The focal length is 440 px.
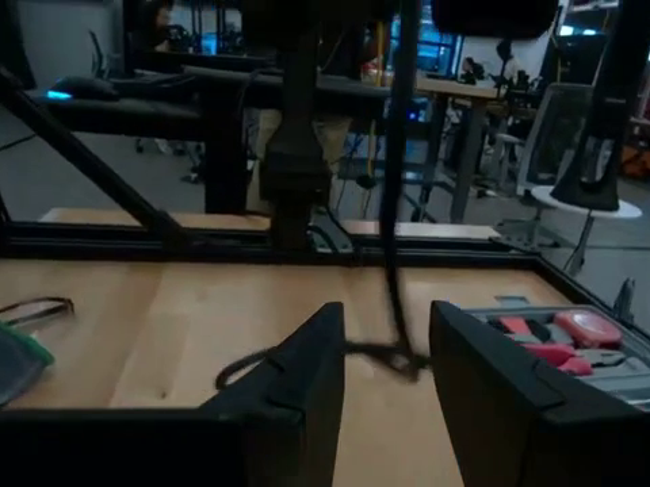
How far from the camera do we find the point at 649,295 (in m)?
2.33

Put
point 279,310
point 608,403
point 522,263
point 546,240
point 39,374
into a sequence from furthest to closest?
point 546,240 > point 522,263 > point 279,310 > point 39,374 > point 608,403

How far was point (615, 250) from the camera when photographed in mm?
2920

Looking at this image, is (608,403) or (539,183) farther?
(539,183)

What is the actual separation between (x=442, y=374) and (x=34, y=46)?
5.78 meters

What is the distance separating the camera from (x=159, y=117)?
87.5 centimetres

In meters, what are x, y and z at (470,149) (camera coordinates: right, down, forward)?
(0.822, -0.529, 2.438)

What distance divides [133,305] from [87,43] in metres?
5.25

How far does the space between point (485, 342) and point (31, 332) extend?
439 mm

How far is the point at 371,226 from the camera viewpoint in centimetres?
71.7

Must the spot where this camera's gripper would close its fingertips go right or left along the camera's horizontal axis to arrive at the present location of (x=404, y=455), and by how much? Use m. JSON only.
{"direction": "right", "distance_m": 0.041}

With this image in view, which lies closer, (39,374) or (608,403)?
(608,403)

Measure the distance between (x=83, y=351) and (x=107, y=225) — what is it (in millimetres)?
255

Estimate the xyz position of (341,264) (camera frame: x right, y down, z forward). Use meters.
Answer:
(0.023, 0.028, 0.582)

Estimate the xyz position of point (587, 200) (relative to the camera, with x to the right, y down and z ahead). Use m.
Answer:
(0.946, -0.154, 1.533)

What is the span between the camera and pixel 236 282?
1.706 ft

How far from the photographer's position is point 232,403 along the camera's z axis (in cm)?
6.0

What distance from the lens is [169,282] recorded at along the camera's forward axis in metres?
0.51

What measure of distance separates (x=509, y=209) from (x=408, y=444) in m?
3.47

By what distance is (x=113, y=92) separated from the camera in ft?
2.95

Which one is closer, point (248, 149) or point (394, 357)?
point (394, 357)

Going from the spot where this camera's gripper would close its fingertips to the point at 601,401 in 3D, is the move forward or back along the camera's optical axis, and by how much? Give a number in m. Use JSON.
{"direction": "back", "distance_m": 0.051}

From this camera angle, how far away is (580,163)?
1.59 m

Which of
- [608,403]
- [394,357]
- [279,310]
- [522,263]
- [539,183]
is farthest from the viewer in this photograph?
[539,183]

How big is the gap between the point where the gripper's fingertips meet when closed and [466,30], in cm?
11.3

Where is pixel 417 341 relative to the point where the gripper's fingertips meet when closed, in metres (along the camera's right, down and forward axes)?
(0.078, 0.080, 0.330)

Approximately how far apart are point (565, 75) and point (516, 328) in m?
3.61
